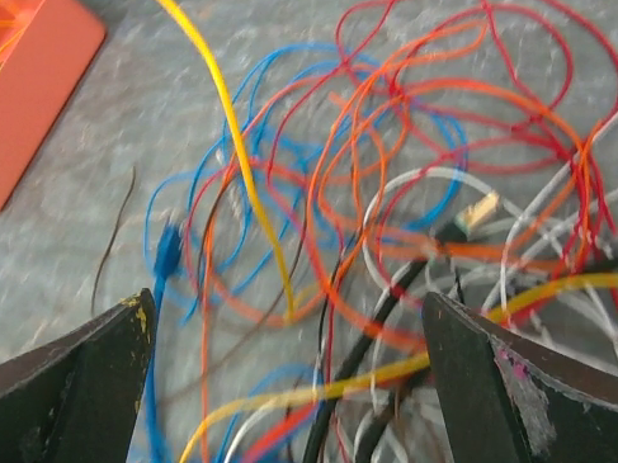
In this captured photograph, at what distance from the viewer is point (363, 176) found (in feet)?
0.889

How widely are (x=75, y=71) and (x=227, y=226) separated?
243 millimetres

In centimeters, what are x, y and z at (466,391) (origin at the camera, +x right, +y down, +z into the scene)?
(3.6, 3.7, 11.4)

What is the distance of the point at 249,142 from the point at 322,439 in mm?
188

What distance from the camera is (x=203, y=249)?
0.303 meters

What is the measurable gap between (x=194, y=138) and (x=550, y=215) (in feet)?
0.755

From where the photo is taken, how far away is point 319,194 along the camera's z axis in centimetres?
27.9

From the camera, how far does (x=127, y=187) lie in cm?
35.8

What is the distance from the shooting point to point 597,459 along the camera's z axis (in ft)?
0.217

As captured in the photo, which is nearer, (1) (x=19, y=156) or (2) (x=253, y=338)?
(2) (x=253, y=338)

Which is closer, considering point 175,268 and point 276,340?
point 276,340

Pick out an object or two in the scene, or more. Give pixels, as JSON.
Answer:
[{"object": "yellow wire", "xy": [234, 124]}, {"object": "cables", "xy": [399, 250]}]

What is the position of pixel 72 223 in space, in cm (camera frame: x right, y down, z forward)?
(-18.0, -0.6, 37.2)

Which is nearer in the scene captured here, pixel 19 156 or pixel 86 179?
pixel 86 179

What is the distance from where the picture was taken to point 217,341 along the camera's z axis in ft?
0.904

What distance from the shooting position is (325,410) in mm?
209

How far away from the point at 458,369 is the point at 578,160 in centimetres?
14.6

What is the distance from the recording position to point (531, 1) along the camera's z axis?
10.47 inches
